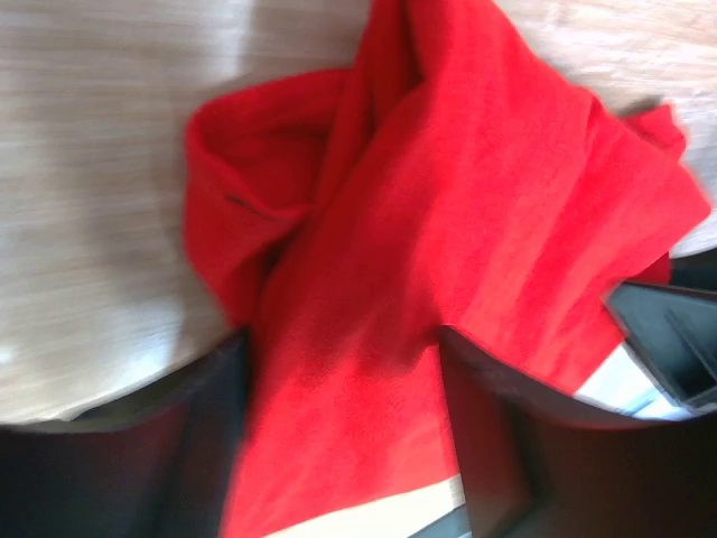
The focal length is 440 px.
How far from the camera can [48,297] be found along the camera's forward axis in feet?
0.358

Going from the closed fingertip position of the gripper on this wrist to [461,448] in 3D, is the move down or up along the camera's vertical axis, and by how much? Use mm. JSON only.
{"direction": "down", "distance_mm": 23}

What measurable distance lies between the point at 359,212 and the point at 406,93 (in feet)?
0.105

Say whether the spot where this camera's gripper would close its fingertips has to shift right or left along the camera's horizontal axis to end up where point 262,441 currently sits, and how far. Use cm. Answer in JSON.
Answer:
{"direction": "left", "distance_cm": 2.7}

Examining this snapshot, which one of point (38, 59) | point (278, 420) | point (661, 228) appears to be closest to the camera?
point (38, 59)

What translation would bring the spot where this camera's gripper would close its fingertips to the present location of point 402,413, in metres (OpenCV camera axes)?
(0.020, 0.035, 0.017)

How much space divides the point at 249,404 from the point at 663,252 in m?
0.237

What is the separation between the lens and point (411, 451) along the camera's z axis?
7.80 inches

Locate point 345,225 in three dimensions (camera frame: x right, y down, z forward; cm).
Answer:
(-0.4, -1.2, 11.7)

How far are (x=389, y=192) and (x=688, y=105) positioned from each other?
0.652 ft

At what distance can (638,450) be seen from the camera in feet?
0.145

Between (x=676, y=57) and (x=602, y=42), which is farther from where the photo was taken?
(x=676, y=57)

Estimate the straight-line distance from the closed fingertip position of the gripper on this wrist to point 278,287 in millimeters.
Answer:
34

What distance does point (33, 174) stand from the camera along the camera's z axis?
0.300 ft

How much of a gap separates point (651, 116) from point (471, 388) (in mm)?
177

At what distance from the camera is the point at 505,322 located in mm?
196

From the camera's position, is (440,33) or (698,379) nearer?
(440,33)

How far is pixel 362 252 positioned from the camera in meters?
0.121

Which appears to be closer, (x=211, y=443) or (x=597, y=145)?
(x=211, y=443)

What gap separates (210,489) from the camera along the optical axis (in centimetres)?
8.4

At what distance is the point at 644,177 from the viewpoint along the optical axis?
18.7cm

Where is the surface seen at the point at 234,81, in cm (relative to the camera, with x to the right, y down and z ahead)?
(-2.9, -4.4, 10.1)

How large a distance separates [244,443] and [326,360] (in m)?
0.032

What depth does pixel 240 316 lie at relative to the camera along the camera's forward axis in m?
0.133

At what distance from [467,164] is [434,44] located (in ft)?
0.108

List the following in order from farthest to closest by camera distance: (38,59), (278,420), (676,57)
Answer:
(676,57), (278,420), (38,59)

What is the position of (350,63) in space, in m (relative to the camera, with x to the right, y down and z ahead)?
(-0.002, -0.054, 0.113)
